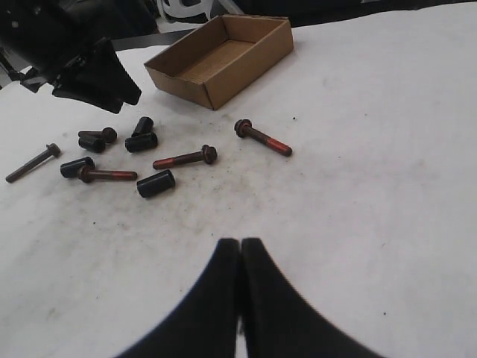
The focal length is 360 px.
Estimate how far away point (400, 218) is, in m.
0.266
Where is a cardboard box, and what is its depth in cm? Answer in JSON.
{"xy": [222, 56], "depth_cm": 55.3}
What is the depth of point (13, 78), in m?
0.742
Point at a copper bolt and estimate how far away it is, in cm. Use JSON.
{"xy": [207, 154], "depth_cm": 36.5}
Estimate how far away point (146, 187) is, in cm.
35.8
